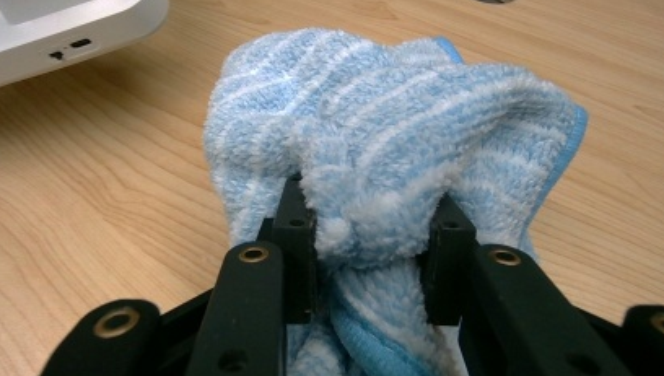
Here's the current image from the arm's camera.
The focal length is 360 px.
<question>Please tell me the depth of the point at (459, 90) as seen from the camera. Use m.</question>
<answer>About 0.090 metres from the camera.</answer>
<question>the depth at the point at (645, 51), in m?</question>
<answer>Somewhere near 0.258 metres.</answer>
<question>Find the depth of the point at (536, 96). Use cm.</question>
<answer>It's 9.5 centimetres away.</answer>
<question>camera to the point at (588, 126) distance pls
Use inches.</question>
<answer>It's about 8.4 inches away.</answer>
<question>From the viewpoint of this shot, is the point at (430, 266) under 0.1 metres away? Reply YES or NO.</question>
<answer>YES</answer>
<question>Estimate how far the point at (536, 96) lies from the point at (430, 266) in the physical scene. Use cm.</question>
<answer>About 5.5 centimetres.</answer>
